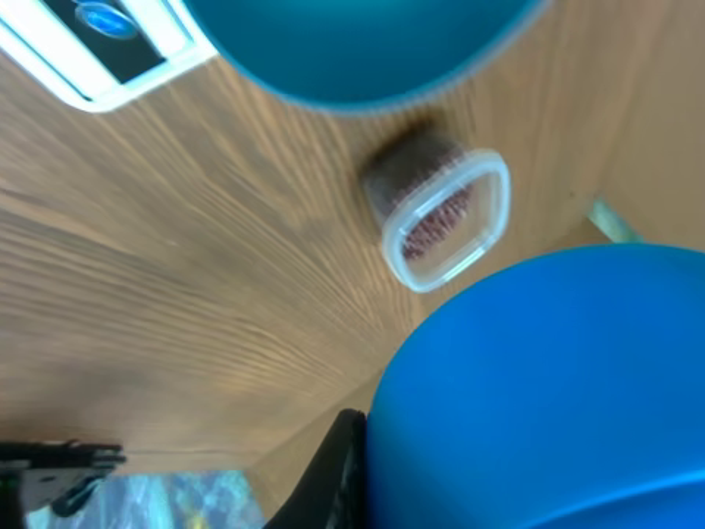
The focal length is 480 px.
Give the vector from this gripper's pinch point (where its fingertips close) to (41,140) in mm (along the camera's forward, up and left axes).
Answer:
(144, 94, 155)

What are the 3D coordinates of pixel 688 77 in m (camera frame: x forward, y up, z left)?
(0.507, 0.210, -0.377)

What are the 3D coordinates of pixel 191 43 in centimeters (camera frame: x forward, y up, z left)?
(21.9, 9.9, 7.2)

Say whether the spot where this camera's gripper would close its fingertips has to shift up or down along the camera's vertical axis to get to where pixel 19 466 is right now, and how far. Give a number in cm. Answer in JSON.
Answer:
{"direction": "down", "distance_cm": 13.1}

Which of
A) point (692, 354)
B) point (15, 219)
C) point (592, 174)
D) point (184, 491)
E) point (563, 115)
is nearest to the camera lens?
point (692, 354)

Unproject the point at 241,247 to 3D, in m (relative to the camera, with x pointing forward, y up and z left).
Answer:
(0.386, 0.013, 0.087)

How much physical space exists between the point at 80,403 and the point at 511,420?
1.508 ft

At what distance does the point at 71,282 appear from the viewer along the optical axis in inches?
12.55

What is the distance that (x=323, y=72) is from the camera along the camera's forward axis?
0.604 feet

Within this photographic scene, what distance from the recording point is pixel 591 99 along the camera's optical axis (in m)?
0.525

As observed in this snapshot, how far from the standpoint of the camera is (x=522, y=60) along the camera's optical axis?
40.0 centimetres

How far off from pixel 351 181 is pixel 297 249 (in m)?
0.080

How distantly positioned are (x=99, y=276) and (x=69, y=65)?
0.160 m

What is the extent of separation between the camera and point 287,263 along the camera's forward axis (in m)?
0.438

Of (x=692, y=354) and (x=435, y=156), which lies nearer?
(x=692, y=354)

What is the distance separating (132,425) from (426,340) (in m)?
0.516

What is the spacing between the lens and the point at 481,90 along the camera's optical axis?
1.311ft

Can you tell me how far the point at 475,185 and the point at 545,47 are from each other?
0.132 m

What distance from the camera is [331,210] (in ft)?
1.356

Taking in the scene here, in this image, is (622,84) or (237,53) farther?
(622,84)

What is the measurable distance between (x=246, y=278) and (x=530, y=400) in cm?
37.9

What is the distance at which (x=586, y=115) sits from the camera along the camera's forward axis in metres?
0.552

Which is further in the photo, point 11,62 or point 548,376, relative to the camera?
point 11,62

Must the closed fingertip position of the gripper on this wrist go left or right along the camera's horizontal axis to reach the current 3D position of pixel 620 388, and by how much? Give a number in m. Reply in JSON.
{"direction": "right", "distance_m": 0.028}

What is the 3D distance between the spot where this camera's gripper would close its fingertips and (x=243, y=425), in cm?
65.1

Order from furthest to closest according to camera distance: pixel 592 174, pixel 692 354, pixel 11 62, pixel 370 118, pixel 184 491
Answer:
pixel 184 491
pixel 592 174
pixel 370 118
pixel 11 62
pixel 692 354

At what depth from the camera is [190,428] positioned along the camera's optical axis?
596 mm
